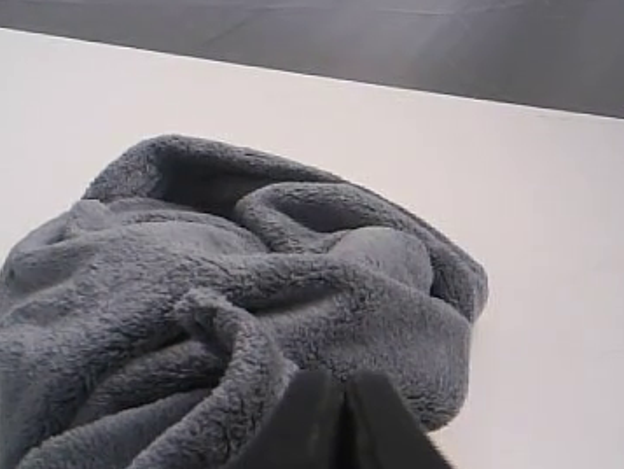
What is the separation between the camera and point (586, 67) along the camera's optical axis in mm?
1082

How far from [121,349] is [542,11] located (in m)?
0.928

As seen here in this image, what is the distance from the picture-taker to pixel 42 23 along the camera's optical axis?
1.127 meters

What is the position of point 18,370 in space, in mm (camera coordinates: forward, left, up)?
(258, 87, -40)

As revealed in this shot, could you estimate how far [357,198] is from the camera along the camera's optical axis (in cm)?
40.2

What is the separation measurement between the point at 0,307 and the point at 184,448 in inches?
5.34

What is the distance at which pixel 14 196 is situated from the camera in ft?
1.587

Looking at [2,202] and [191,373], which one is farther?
[2,202]

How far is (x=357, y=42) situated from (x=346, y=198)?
2.399ft

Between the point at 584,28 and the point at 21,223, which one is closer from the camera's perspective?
the point at 21,223

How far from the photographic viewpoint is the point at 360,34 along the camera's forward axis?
109.1 centimetres

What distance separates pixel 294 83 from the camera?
2.175ft

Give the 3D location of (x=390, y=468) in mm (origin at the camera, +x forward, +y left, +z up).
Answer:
(88, -8, -24)

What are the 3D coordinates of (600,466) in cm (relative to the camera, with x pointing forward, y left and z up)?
(36.1, -12.1, -9.7)

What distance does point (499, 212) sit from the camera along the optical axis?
0.529 meters

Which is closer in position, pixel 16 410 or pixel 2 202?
pixel 16 410

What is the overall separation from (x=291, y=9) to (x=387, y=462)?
104.5 centimetres

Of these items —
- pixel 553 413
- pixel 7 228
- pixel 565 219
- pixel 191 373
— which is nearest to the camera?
pixel 191 373

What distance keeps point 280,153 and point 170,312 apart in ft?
1.055

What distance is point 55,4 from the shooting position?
3.653 feet

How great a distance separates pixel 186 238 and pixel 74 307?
40mm

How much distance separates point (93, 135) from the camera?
55.4cm

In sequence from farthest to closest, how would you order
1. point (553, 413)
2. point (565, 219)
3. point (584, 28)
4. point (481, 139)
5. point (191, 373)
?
point (584, 28) → point (481, 139) → point (565, 219) → point (553, 413) → point (191, 373)
